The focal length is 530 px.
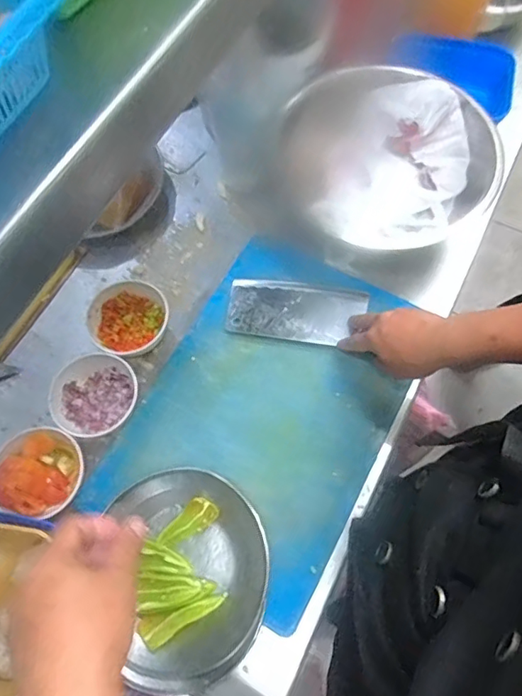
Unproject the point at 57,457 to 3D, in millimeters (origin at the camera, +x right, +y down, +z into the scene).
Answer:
(-249, 134, 656)

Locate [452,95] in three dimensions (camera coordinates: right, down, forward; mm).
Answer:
(265, -350, 714)

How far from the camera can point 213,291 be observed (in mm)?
759

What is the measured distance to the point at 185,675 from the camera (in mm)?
559

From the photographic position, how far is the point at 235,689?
57.4 centimetres

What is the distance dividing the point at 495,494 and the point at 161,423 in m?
0.444

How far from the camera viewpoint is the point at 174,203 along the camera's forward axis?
837 mm

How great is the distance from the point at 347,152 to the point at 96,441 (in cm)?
50.9

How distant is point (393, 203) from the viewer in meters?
0.716

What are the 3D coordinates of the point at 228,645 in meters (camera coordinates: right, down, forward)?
(-0.035, 0.319, 0.575)

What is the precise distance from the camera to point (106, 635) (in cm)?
31.6

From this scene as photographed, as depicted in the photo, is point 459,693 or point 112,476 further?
point 112,476

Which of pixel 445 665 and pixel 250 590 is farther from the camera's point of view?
pixel 250 590

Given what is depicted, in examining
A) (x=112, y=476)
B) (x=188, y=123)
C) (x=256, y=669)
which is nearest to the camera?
(x=256, y=669)

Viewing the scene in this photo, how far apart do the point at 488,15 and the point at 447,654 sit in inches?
39.08

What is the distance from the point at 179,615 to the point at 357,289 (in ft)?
1.513

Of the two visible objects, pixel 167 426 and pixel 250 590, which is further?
pixel 167 426

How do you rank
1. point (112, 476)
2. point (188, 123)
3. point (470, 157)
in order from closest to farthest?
1. point (112, 476)
2. point (470, 157)
3. point (188, 123)

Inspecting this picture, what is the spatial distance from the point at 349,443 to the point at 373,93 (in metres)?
0.446

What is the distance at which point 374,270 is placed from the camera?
2.541 feet

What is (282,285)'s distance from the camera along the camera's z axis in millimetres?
755

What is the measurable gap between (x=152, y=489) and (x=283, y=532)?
15.9 cm

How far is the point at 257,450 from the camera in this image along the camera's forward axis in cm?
66.2
